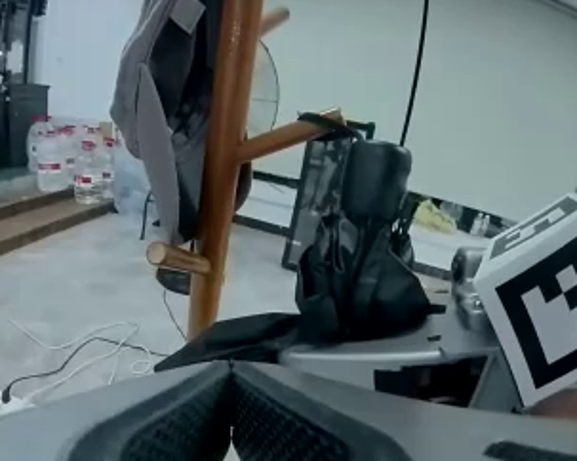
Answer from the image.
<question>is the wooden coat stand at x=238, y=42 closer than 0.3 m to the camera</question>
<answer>yes</answer>
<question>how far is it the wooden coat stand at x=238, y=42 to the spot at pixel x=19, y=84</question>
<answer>around 3.12 m</answer>
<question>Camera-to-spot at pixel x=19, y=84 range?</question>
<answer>around 1.76 m</answer>
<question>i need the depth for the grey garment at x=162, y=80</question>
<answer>around 0.19 m</answer>
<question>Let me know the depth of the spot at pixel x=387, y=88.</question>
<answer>around 2.23 m</answer>
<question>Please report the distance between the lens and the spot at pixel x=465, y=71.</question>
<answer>around 2.05 m</answer>
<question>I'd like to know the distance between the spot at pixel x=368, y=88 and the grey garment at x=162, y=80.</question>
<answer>around 2.44 m</answer>
